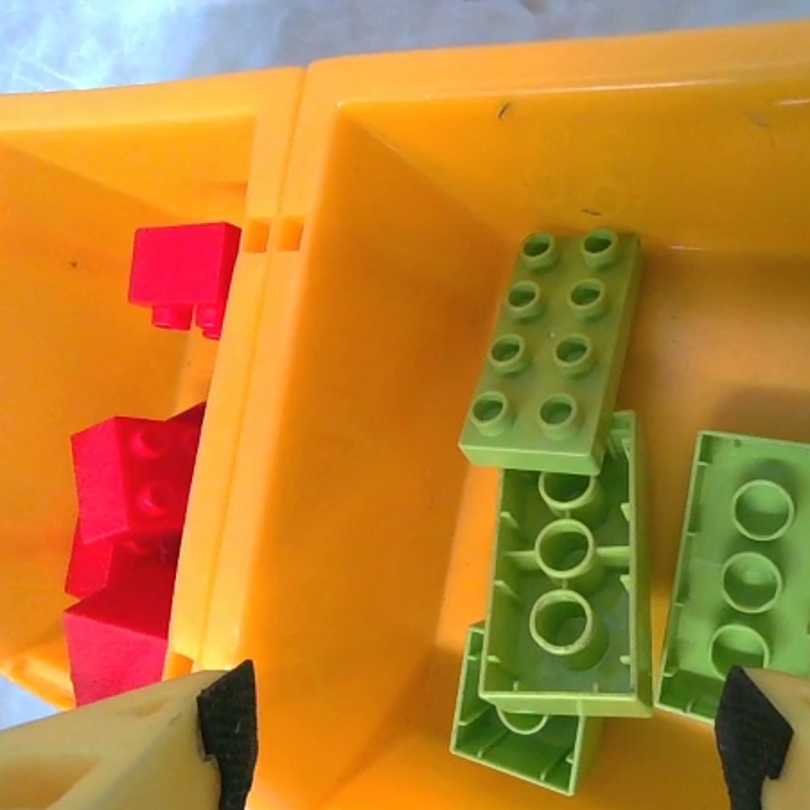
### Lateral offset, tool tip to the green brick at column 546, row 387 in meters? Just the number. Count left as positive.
-0.015

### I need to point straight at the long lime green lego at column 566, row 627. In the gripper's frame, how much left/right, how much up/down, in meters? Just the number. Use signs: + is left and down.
(-0.018, 0.032)

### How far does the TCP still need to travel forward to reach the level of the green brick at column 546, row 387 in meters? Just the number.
0.083

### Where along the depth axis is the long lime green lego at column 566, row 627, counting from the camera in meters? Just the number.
0.154

